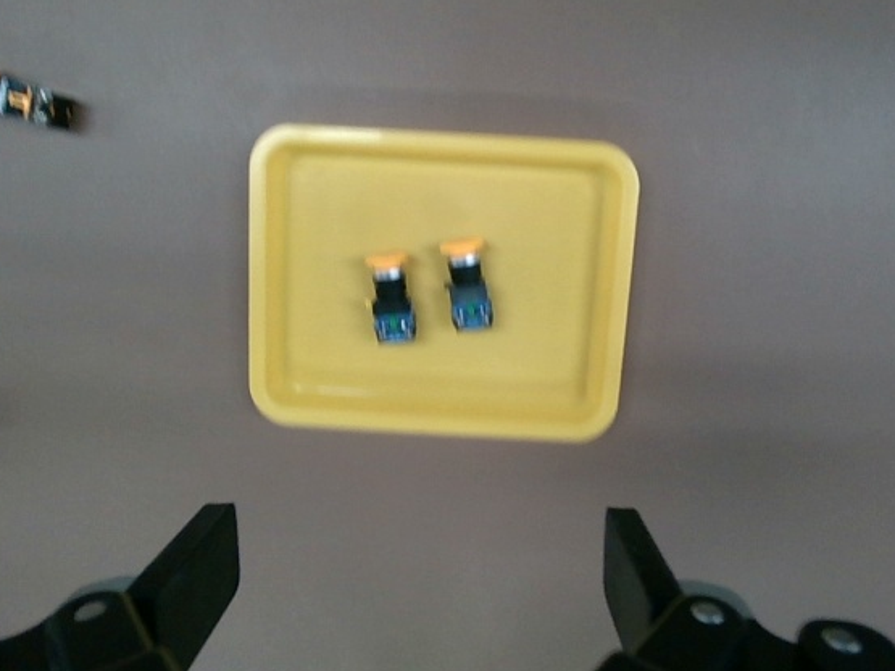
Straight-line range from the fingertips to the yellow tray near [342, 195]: 43.7 cm.
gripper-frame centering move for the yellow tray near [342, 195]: Left by 10.0 cm, up by 10.3 cm.
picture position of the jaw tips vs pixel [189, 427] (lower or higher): Lower.
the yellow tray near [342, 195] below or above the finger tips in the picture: Above.
